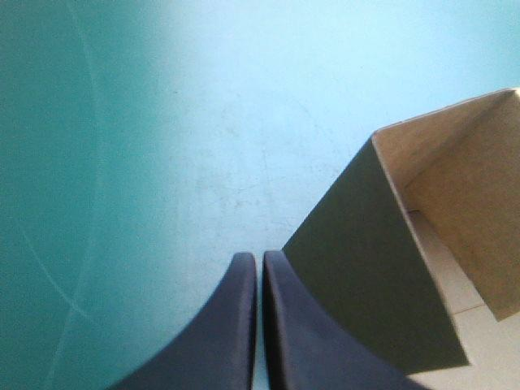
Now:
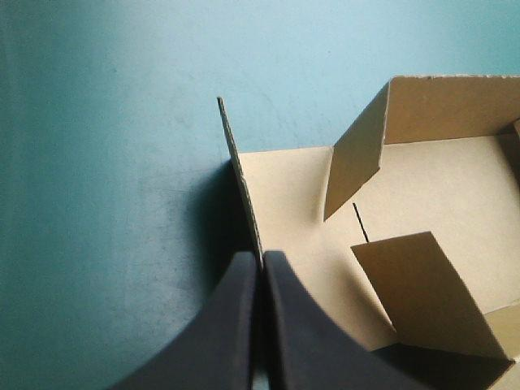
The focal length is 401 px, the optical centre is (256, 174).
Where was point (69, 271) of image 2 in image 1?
[143, 251]
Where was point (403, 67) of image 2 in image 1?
[433, 78]
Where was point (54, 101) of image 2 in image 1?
[129, 118]
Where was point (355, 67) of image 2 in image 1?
[386, 80]
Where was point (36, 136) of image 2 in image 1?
[116, 145]
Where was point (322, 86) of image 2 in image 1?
[356, 97]
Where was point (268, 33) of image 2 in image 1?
[305, 54]
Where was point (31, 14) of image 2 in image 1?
[109, 49]
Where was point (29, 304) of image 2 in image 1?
[113, 276]
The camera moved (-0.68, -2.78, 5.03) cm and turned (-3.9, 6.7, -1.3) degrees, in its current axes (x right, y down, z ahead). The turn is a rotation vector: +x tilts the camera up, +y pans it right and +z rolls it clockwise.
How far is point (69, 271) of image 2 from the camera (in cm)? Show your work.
In image 1: (143, 251)
Lens distortion: small
Corrected for the turn = (143, 251) rotated by (3.9, -6.7, 1.3) degrees = (90, 222)
Parallax in y = 222 - 271 = -49 px
Pixels from centre = 222 - 174 = 48 px
Depth = (focal length * move down - pixels from centre * move ahead) / parallax = (401 * (-2.78) - 48 * 5.03) / (-49) = (-1114.78 - 241.44) / (-49) = -1356.22 / (-49) = 27.7 cm
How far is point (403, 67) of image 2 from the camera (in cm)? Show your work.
In image 1: (433, 78)
Lens distortion: small
Corrected for the turn = (433, 78) rotated by (3.9, -6.7, 1.3) degrees = (384, 57)
Parallax in x = 384 - 403 = -19 px
Pixels from centre = 384 - 256 = 128 px
Depth = (focal length * move right - pixels from centre * move ahead) / parallax = (401 * (-0.68) - 128 * 5.03) / (-19) = (-272.68 - 643.84) / (-19) = -916.52 / (-19) = 48.2 cm
